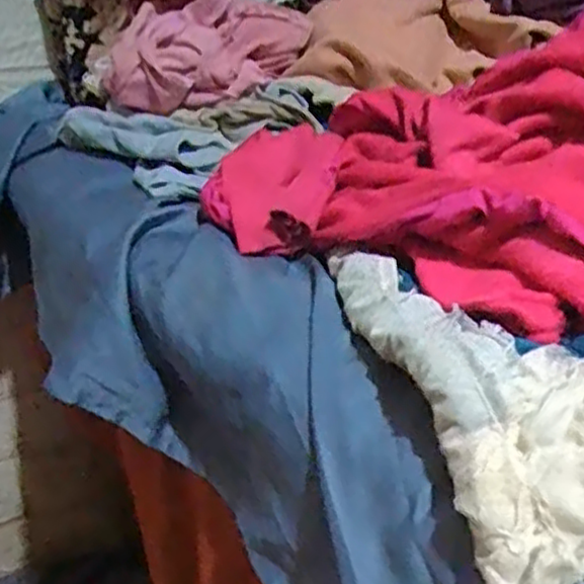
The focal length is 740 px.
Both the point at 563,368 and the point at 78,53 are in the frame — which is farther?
the point at 78,53

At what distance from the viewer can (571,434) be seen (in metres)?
0.248

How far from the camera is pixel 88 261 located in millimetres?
417

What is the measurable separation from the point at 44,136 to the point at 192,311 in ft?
0.879

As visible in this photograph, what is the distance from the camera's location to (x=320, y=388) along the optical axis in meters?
0.325

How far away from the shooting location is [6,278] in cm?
63.1

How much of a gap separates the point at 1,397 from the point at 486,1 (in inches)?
23.38

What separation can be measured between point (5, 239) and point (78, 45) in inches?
6.83

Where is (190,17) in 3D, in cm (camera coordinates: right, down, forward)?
(-8.2, -22.2, 59.4)

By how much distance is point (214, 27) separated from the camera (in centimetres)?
59.5

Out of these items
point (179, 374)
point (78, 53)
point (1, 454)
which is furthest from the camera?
point (1, 454)

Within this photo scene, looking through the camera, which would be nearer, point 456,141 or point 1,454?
point 456,141

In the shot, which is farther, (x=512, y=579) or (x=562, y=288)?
(x=562, y=288)

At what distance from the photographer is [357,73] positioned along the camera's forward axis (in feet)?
1.923

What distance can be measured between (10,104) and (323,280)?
0.385 m

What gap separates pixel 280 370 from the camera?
33.6cm

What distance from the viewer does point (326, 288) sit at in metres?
0.372

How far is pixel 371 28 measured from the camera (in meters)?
0.616

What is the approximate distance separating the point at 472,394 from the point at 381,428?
50 millimetres

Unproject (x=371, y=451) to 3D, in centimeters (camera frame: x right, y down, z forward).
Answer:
(3.3, 6.6, 30.2)

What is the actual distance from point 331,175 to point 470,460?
0.206m

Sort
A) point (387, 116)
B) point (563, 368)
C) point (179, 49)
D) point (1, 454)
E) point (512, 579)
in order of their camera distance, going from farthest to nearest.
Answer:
1. point (1, 454)
2. point (179, 49)
3. point (387, 116)
4. point (563, 368)
5. point (512, 579)

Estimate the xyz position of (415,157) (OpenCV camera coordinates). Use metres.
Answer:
(0.070, -0.076, 0.416)
